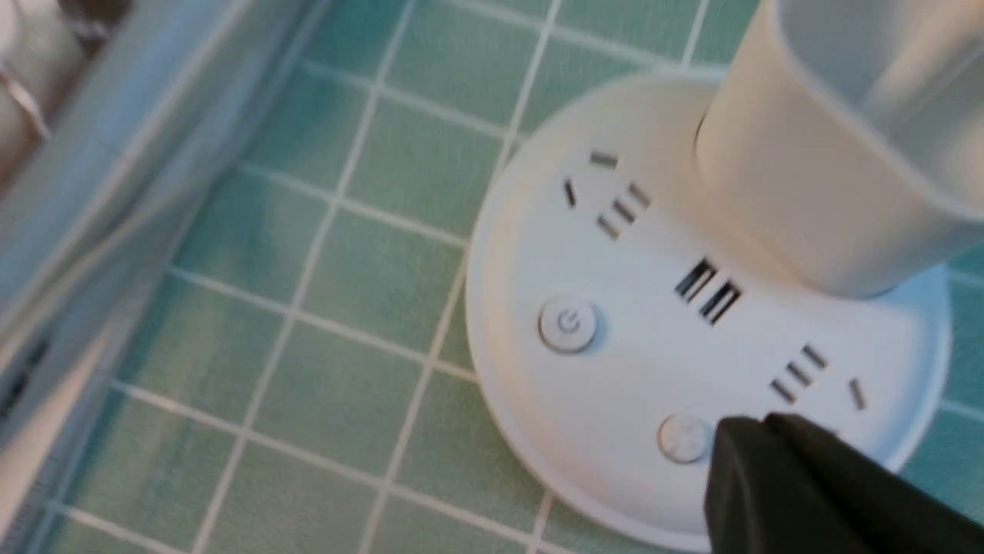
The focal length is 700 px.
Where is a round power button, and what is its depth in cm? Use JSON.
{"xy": [569, 320], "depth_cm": 18.7}
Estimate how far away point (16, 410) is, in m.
0.207
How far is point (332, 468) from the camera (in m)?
0.210
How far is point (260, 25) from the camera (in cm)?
22.1
